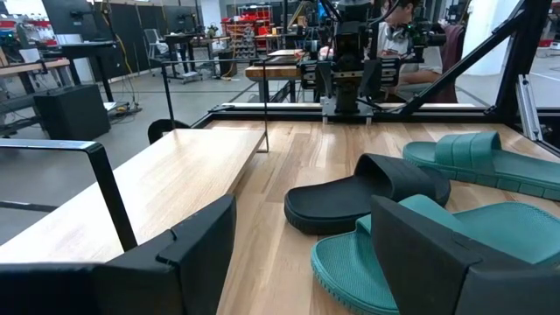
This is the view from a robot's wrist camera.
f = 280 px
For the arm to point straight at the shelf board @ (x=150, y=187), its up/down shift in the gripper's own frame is 0.117 meters down.
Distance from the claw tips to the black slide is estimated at 0.305 meters.
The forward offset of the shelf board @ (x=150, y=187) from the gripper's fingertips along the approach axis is 0.263 meters.
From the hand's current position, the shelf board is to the left.
